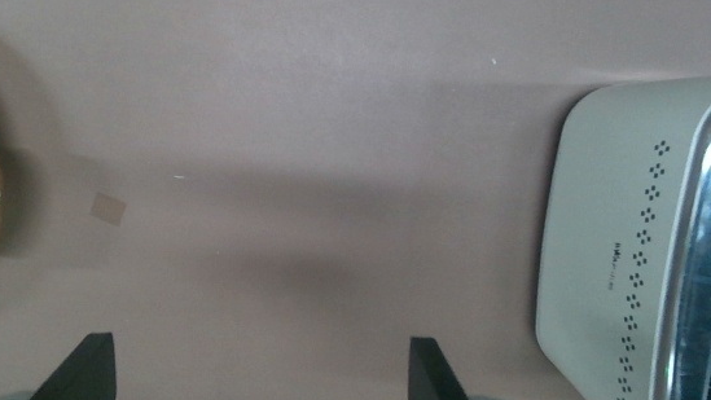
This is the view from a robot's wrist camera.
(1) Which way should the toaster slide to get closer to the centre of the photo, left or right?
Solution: Left
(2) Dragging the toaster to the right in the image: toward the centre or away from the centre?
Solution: Away from the centre
